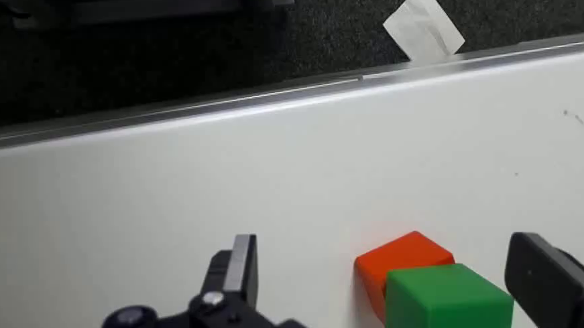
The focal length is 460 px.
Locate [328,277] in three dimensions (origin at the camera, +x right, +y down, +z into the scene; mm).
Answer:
(25, 80, 316)

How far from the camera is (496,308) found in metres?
0.229

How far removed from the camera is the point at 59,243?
0.905 ft

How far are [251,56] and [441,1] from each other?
1.673 ft

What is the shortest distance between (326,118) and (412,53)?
984 millimetres

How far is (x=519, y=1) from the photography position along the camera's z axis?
4.095ft

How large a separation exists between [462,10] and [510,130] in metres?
1.007

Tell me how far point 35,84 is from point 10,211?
0.912m

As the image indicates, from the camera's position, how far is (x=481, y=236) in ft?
1.104

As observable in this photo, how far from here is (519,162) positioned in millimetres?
333

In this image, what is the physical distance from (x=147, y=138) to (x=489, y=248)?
0.835 feet

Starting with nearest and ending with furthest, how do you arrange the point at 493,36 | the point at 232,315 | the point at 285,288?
the point at 232,315 → the point at 285,288 → the point at 493,36

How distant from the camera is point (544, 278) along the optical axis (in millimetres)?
136

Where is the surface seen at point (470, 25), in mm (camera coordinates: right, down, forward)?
(466, -362, 1229)

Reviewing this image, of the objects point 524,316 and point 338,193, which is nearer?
point 338,193

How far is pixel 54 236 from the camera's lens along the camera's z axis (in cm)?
27.5

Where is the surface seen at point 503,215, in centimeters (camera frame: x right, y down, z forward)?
(15.6, 3.9, 33.8)

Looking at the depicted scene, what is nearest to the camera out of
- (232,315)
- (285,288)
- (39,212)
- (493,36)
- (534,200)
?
(232,315)

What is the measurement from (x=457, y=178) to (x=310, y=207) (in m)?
0.108

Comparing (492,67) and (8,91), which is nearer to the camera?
(492,67)

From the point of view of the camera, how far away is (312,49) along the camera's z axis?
1157 millimetres

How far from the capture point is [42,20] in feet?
3.122

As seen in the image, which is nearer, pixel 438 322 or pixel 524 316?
pixel 438 322
